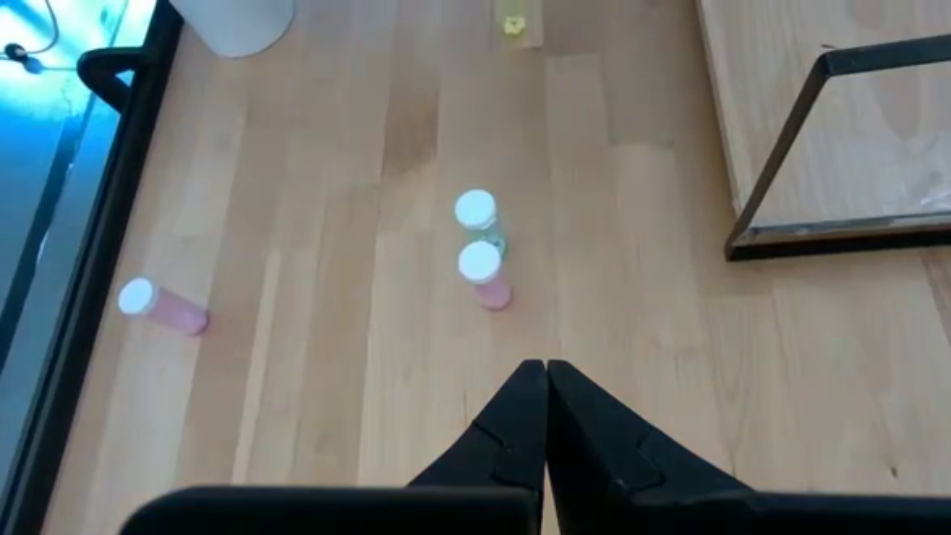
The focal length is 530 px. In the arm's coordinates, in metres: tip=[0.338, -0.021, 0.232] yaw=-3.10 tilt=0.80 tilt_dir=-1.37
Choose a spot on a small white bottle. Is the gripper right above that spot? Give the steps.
Small white bottle: pixel (477, 203)
Where the gripper would land: (580, 489)
Offset right in the image ≈ -0.052 m
Offset up in the image ≈ 0.168 m
Image right, in the arm's axes = (cos(yaw), sin(yaw)) = (cos(-3.10), sin(-3.10)) = (-0.999, -0.042)
Image up, in the arm's axes = (-sin(yaw), cos(yaw)) = (0.042, -0.999)
Move = offset right × image right + offset up × image up = -0.052 × (-0.999, -0.042) + 0.168 × (0.042, -0.999) = (0.059, -0.166) m
Target = tip + move = (0.338, -0.021) + (0.059, -0.166) = (0.397, -0.187) m
Distance to move = √(0.059² + (-0.166)²) = 0.176 m
Lined up (within 0.02 m)? 0.176 ≥ 0.02, so no
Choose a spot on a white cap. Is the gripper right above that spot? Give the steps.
White cap: pixel (480, 261)
Where the gripper would land: (580, 489)
Offset right in the image ≈ -0.050 m
Offset up in the image ≈ 0.127 m
Image right, in the arm's axes = (cos(yaw), sin(yaw)) = (cos(-3.10), sin(-3.10)) = (-0.999, -0.042)
Image up, in the arm's axes = (-sin(yaw), cos(yaw)) = (0.042, -0.999)
Move = offset right × image right + offset up × image up = -0.050 × (-0.999, -0.042) + 0.127 × (0.042, -0.999) = (0.055, -0.125) m
Target = tip + move = (0.338, -0.021) + (0.055, -0.125) = (0.393, -0.146) m
Distance to move = √(0.055² + (-0.125)²) = 0.137 m
Lined up (within 0.02 m)? 0.137 ≥ 0.02, so no
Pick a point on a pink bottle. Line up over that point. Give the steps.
Pink bottle: pixel (148, 300)
Where the gripper would land: (580, 489)
Offset right in the image ≈ -0.284 m
Offset up in the image ≈ 0.121 m
Image right, in the arm's axes = (cos(yaw), sin(yaw)) = (cos(-3.10), sin(-3.10)) = (-0.999, -0.042)
Image up, in the arm's axes = (-sin(yaw), cos(yaw)) = (0.042, -0.999)
Move = offset right × image right + offset up × image up = -0.284 × (-0.999, -0.042) + 0.121 × (0.042, -0.999) = (0.289, -0.109) m
Target = tip + move = (0.338, -0.021) + (0.289, -0.109) = (0.627, -0.130) m
Distance to move = √(0.289² + (-0.109)²) = 0.309 m
Lined up to begin with (within 0.02 m)? 0.309 ≥ 0.02, so no
